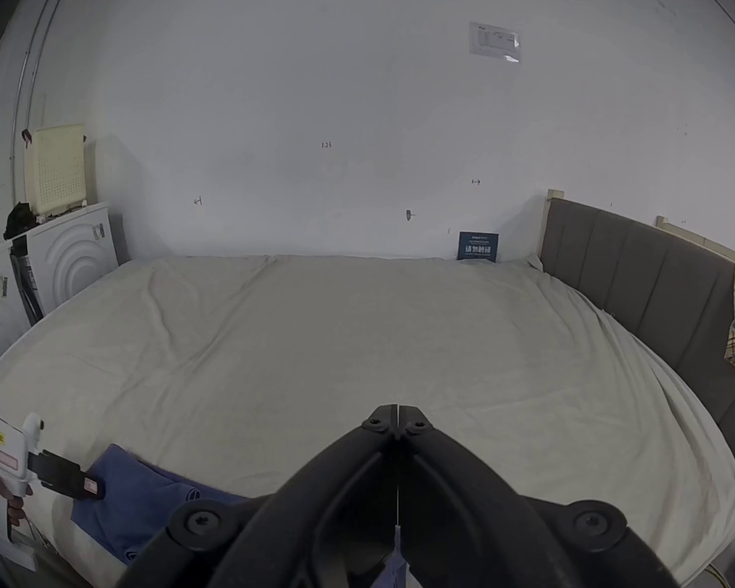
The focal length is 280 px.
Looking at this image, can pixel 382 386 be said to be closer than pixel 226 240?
Yes

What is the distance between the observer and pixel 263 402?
440 millimetres

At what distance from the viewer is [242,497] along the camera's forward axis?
28.7cm

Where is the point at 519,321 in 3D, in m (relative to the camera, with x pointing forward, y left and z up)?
(0.636, -0.380, -0.070)

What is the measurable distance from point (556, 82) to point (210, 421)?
5.246 ft

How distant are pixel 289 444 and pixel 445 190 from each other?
3.402 ft

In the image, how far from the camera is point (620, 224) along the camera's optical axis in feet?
1.780

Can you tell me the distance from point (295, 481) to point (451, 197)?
115.9cm

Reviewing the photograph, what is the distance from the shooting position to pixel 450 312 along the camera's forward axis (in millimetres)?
706

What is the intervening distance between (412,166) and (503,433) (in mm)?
987

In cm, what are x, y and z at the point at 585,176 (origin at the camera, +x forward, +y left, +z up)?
(95.4, -98.7, 54.4)

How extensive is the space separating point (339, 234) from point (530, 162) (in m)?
0.878

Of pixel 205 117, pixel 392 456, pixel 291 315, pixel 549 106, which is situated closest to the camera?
pixel 392 456

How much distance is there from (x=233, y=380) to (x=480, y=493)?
52.4cm

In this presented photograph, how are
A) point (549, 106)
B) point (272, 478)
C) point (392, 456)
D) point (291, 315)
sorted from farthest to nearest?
point (549, 106) > point (291, 315) > point (272, 478) > point (392, 456)

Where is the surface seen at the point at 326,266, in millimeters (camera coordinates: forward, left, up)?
(1042, 155, 102)

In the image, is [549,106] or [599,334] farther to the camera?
[549,106]

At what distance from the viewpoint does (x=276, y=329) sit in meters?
0.638

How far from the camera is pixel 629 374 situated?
0.393 metres

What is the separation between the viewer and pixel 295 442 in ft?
1.229

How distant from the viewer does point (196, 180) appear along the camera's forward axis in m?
1.107

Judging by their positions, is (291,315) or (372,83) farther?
(372,83)

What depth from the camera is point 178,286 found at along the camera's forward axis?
0.853 metres
